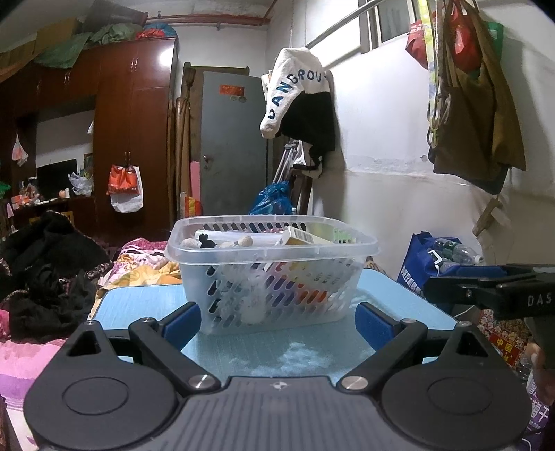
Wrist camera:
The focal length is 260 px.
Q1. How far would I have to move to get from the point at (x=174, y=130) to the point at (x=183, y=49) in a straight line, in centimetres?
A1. 110.7 cm.

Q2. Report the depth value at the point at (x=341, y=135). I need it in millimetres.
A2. 1389 mm.

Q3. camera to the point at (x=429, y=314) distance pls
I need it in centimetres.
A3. 39.5 cm.

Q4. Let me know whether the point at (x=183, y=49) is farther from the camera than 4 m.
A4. No.

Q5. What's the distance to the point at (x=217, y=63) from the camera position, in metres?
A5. 2.416 m.

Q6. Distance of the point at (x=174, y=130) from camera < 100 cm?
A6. No.

